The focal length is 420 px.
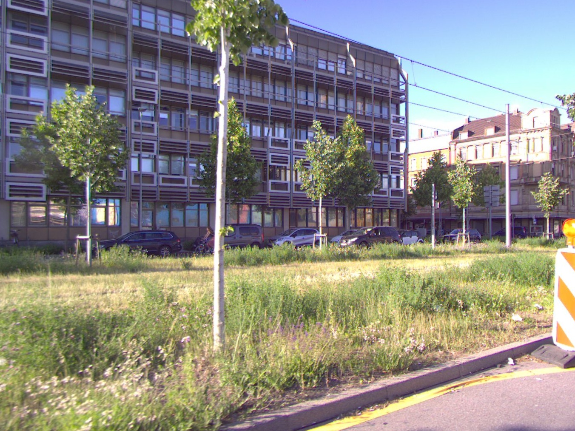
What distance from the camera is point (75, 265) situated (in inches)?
528

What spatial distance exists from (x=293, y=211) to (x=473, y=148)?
41478 mm

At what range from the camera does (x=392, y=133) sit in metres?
47.0

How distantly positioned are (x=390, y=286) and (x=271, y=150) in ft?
113

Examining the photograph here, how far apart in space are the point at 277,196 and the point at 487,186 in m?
22.3

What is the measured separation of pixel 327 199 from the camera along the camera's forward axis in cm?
4296

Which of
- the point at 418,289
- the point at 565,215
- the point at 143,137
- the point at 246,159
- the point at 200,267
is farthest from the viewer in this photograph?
the point at 565,215

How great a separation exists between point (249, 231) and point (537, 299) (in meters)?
21.1

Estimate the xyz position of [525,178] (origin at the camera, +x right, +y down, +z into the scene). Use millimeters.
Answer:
(36847, -5568, 62970)

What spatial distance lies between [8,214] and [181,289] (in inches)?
1067

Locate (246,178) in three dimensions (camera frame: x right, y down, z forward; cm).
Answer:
(-280, -242, 2892)

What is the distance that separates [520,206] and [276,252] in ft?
200

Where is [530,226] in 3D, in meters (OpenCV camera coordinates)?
(37.83, 1.61, 63.19)

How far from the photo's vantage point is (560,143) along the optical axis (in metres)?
65.4

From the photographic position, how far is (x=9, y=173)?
28.4 metres

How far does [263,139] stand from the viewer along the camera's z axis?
1614 inches

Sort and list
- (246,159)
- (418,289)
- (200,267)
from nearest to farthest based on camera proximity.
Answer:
(418,289) < (200,267) < (246,159)

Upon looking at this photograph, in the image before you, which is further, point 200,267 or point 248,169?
point 248,169

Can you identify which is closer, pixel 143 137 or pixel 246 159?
pixel 246 159

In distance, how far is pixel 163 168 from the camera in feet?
121

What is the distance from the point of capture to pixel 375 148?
152 feet

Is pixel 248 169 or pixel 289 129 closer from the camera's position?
pixel 248 169

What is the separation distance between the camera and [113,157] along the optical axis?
50.4 ft
